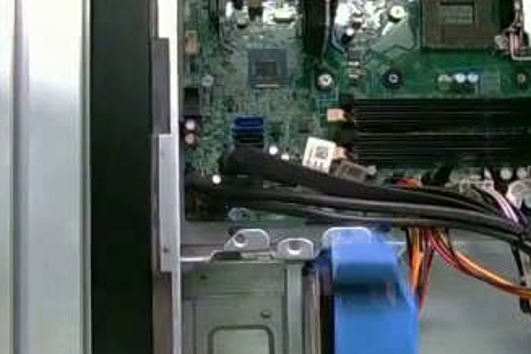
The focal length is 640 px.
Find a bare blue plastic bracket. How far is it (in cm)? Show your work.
Pixel: (374, 307)
Opposite edges: (334, 332), (417, 328)
Size in the image = sqrt((417 - 334)^2 + (332 - 328)^2) = 83 px
Actual size: about 1.6 cm
Distance from the camera = focal length * actual size / size in the image = 640 * 1.6 / 83 = 12.3 cm
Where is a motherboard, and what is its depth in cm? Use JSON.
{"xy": [371, 38], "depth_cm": 36.6}
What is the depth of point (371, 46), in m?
0.365
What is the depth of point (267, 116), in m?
0.360
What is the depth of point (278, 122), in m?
0.359
